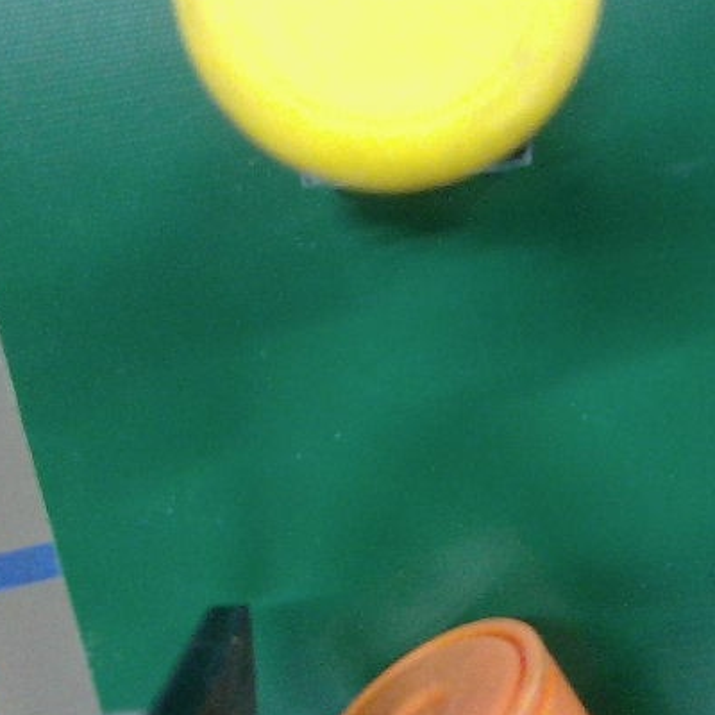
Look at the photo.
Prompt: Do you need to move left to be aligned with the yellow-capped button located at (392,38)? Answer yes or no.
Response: yes

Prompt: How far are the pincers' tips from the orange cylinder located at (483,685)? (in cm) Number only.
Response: 2.8

